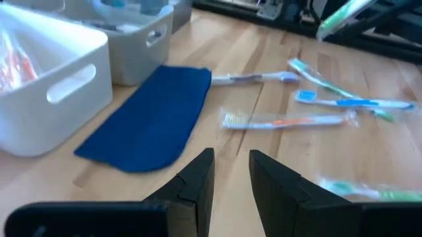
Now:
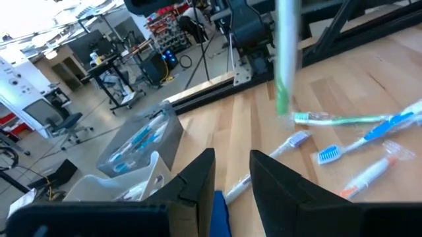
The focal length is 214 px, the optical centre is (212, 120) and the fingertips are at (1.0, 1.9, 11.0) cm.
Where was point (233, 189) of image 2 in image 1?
[220, 77]
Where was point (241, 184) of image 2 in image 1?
[227, 77]
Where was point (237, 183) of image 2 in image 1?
[224, 75]
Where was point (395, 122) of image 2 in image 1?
[363, 103]
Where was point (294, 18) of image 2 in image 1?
out of view
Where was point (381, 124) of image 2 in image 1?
[353, 100]
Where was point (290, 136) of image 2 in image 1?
[284, 71]
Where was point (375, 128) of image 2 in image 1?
[347, 100]
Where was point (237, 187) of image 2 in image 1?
[224, 78]
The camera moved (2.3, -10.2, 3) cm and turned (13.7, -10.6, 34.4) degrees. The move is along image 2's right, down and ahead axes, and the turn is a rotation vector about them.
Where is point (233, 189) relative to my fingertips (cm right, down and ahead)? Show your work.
Match in image 1: (220, 77)
Lens distortion: small
With the camera's turn undone = (220, 77) rotated by (-13.7, 10.6, -34.4) degrees = (247, 117)
Shift in y = 117 - 189 = -72 px
Pixels from centre = 117 - 120 = -3 px
Depth = (focal length * move down - pixels from centre * move ahead) / shift = (214 * (-10.2) - (-3) * 3) / (-72) = (-2182.8 - (-9)) / (-72) = -2173.8 / (-72) = 30.2 cm
Right of the camera = (x - centre x) * depth / focal length = (233 - 212) * 30.2 / 214 = 3.0 cm
Down from the camera = (y - centre y) * depth / focal length = (189 - 120) * 30.2 / 214 = 9.7 cm
Offset = (right, down, depth) - fingertips = (3.0, 9.7, 30.2) - (1.0, 1.9, 11.0) = (2.0, 7.8, 19.2) cm
Between the fingers? no
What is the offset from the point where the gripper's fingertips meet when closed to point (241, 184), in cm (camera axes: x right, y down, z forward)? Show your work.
Match in image 1: (227, 77)
Lens distortion: small
With the camera's turn undone = (227, 77) rotated by (-13.7, 10.6, -34.4) degrees = (252, 113)
Shift in y = 113 - 184 = -71 px
Pixels from centre = 113 - 120 = -7 px
Depth = (focal length * move down - pixels from centre * move ahead) / shift = (214 * (-10.2) - (-7) * 3) / (-71) = (-2182.8 - (-21)) / (-71) = -2161.8 / (-71) = 30.4 cm
Right of the camera = (x - centre x) * depth / focal length = (241 - 212) * 30.4 / 214 = 4.1 cm
Down from the camera = (y - centre y) * depth / focal length = (184 - 120) * 30.4 / 214 = 9.1 cm
Offset = (right, down, depth) - fingertips = (4.1, 9.1, 30.4) - (1.0, 1.9, 11.0) = (3.1, 7.2, 19.4) cm
Between the fingers? no
